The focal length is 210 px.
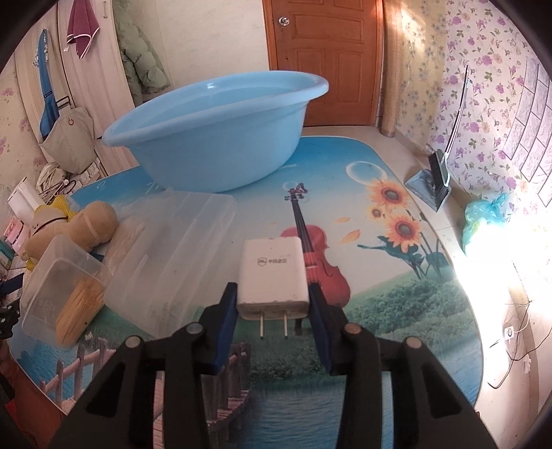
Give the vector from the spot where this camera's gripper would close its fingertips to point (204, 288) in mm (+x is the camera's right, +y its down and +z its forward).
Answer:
(-49, 3, 9)

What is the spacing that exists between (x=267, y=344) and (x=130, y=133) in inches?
6.56

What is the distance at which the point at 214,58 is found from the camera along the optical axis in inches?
40.23

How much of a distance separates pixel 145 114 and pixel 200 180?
0.171 m

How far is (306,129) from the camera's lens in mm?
1519

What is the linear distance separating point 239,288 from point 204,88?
32.0cm

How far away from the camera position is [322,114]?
4.807ft

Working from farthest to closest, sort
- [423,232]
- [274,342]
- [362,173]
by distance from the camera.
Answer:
[362,173]
[423,232]
[274,342]

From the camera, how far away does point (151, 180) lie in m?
0.246

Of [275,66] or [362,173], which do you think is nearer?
[362,173]

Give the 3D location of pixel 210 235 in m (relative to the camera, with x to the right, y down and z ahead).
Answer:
(-0.041, 0.002, 0.133)

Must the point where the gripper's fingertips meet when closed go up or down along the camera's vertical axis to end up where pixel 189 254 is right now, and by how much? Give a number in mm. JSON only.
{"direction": "up", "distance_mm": 23}

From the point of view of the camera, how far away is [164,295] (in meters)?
0.104

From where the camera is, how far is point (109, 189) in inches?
10.10

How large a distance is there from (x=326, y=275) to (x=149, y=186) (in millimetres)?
238

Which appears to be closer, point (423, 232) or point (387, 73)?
point (423, 232)

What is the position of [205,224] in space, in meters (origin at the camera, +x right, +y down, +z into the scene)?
(-0.046, -0.005, 0.137)

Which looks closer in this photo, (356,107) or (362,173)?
(362,173)

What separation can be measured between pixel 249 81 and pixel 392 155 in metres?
1.339

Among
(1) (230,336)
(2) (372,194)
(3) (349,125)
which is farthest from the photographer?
(3) (349,125)

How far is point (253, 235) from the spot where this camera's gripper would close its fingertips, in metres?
0.055

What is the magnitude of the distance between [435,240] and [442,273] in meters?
0.035

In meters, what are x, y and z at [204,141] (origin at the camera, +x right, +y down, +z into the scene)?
(-0.051, -0.066, 0.138)

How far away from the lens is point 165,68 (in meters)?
0.979

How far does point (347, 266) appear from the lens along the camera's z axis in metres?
0.141

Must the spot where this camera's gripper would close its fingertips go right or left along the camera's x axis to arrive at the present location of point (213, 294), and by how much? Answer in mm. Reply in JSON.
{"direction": "left", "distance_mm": 42}

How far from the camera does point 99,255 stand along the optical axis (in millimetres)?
160
